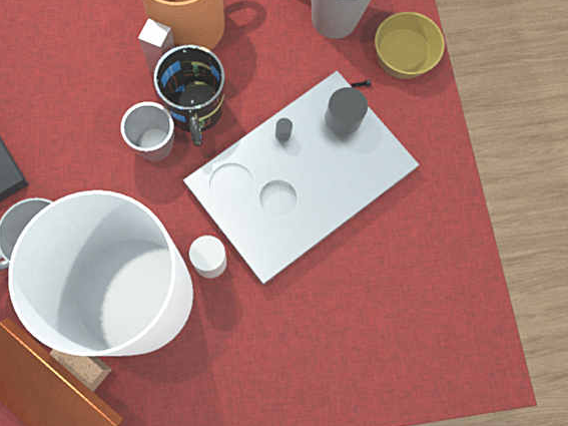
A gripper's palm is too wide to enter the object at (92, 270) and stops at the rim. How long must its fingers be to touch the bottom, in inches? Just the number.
7
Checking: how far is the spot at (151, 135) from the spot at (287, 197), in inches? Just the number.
7
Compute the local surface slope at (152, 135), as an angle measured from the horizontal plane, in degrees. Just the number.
1
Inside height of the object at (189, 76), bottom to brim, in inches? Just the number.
3
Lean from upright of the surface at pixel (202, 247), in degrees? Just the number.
90
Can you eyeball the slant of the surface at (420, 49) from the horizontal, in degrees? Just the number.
0
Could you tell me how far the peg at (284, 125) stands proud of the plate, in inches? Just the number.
1
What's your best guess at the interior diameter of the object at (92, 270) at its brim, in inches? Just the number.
5
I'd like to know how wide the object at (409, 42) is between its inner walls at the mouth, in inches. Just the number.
3
